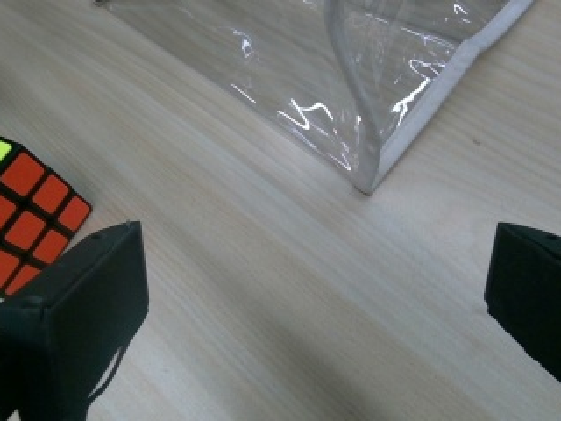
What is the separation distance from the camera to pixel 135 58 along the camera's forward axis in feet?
0.811

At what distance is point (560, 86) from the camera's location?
0.698ft

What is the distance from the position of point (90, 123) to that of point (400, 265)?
0.628ft

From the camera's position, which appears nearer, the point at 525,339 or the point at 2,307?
the point at 2,307

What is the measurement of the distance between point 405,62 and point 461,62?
0.102ft

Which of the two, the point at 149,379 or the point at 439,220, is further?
the point at 439,220

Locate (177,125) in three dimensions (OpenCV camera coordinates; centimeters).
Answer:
(-5.9, -4.9, 22.0)

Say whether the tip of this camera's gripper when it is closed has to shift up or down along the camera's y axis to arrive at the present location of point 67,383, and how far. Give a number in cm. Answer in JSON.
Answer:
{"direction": "down", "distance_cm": 2.1}

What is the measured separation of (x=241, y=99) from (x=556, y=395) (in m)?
0.206

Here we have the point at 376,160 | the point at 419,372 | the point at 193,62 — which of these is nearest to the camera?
the point at 419,372

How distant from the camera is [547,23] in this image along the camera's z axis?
0.235 meters

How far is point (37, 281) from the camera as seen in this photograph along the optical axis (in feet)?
0.209

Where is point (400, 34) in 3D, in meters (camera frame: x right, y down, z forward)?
(0.076, -0.111, 0.238)

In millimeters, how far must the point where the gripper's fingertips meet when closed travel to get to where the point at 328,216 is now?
77

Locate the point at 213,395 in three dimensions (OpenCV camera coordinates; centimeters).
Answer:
(-2.8, 7.6, 15.6)

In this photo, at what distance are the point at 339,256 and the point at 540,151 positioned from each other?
0.395 feet

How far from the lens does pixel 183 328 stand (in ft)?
0.552

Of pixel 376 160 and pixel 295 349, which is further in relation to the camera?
pixel 376 160

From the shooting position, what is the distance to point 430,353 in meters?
0.157

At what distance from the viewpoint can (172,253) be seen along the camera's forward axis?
185 millimetres

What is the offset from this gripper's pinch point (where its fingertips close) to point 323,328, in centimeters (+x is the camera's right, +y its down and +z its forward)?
(0.9, 4.5, 5.2)

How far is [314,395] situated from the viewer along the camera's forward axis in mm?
153

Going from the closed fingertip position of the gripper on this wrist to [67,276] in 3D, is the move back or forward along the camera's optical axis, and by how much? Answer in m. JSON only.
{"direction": "back", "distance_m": 0.047}

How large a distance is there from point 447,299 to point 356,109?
0.111 meters

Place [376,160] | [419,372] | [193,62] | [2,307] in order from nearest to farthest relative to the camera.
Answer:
[2,307] → [419,372] → [376,160] → [193,62]

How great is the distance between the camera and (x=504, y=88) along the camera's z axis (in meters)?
0.215
